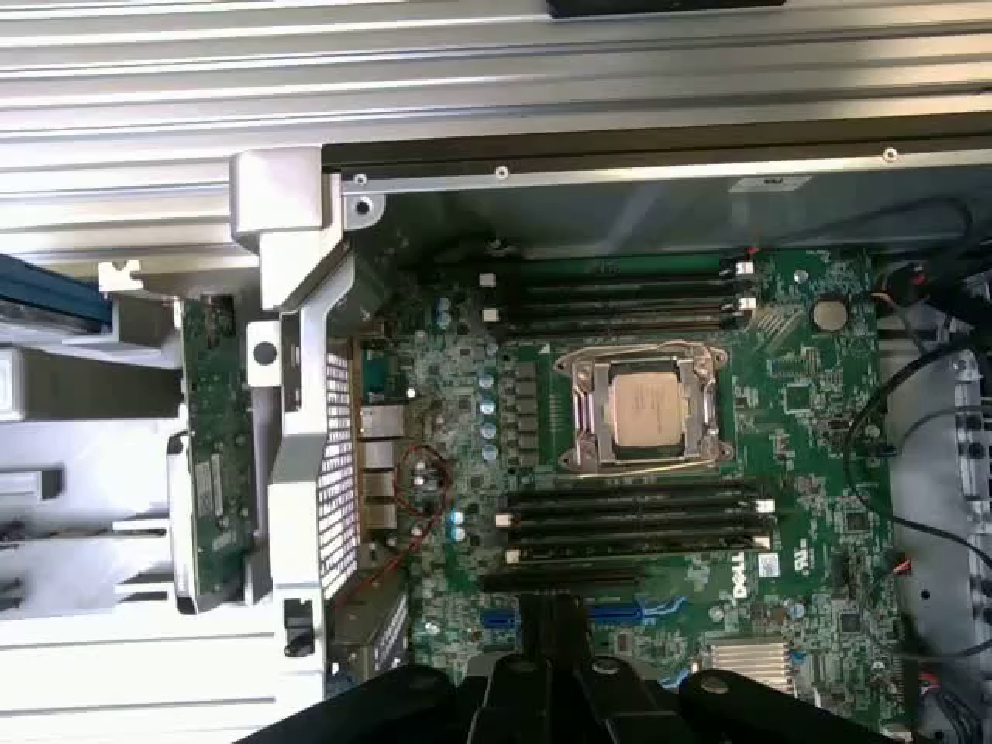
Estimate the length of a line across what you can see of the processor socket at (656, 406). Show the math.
Actual size ≈ 8.2 cm
Edge pixels: (574, 411), (715, 404)
Apparent size = √((715 - 574)² + (411 - 404)²) = 141 px
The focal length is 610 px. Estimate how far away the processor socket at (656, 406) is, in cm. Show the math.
Distance from the camera = focal length · actual size / apparent size = 610 · 8.2 / 141 = 35.5 cm
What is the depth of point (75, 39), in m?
0.394
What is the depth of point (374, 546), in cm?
33.5
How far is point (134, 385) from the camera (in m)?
0.319
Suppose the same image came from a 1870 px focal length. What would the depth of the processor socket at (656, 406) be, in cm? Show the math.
Distance from the camera = focal length · actual size / apparent size = 1870 · 8.2 / 141 = 108.8 cm
